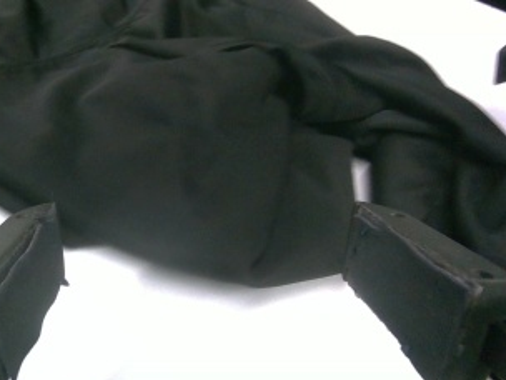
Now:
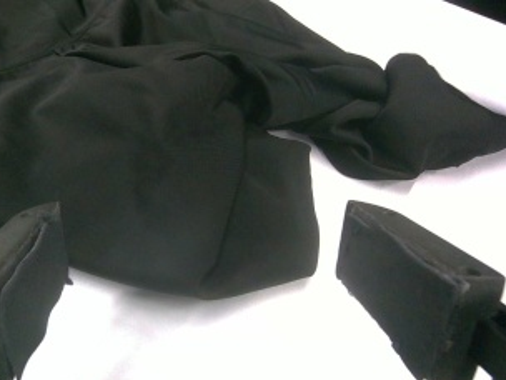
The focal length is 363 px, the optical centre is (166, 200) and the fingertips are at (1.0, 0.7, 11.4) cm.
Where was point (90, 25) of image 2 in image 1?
[133, 19]
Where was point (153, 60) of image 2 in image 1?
[199, 52]
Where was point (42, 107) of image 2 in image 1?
[89, 96]
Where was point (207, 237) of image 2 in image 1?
[255, 226]
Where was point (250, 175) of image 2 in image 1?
[297, 168]
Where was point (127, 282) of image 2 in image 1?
[171, 266]
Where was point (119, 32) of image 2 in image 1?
[162, 25]
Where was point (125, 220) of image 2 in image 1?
[173, 206]
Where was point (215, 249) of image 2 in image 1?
[263, 237]
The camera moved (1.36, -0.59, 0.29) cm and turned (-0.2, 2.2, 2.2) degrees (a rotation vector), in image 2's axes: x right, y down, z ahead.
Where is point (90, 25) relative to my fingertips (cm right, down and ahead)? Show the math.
Same point in image 1: (133, 19)
Lens distortion: small
Corrected for the turn = (133, 19) rotated by (0.2, -2.2, -2.2) degrees = (112, 18)
Shift in x = 112 − 90 = 22 px
Pixels from centre = 112 − 166 = -54 px
Depth = (focal length × move right − pixels from centre × move ahead) / shift = (363 × 1.36 − (-54) × 0.29) / 22 = (493.68 − (-15.66)) / 22 = 509.34 / 22 = 23.2 cm
Right of the camera = (x − centre x) × depth / focal length = (90 − 166) × 23.2 / 363 = -4.9 cm
Down from the camera = (y − centre y) × depth / focal length = (25 − 200) × 23.2 / 363 = -11.2 cm
Offset = (right, down, depth) − fingertips = (-4.9, -11.2, 23.2) − (1.0, 0.7, 11.4) = (-5.9, -11.9, 11.8) cm
Would the fingertips close on that exact spot? no
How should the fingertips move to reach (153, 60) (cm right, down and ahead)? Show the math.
Same point in image 1: (199, 52)
Lens distortion: small
Corrected for the turn = (199, 52) rotated by (0.2, -2.2, -2.2) degrees = (179, 50)
Shift in x = 179 − 153 = 26 px
Pixels from centre = 179 − 166 = 13 px
Depth = (focal length × move right − pixels from centre × move ahead) / shift = (363 × 1.36 − 13 × 0.29) / 26 = (493.68 − 3.77) / 26 = 489.91 / 26 = 18.8 cm
Right of the camera = (x − centre x) × depth / focal length = (153 − 166) × 18.8 / 363 = -0.7 cm
Down from the camera = (y − centre y) × depth / focal length = (60 − 200) × 18.8 / 363 = -7.3 cm
Offset = (right, down, depth) − fingertips = (-0.7, -7.3, 18.8) − (1.0, 0.7, 11.4) = (-1.7, -8.0, 7.4) cm
Would the fingertips close on that exact spot? no
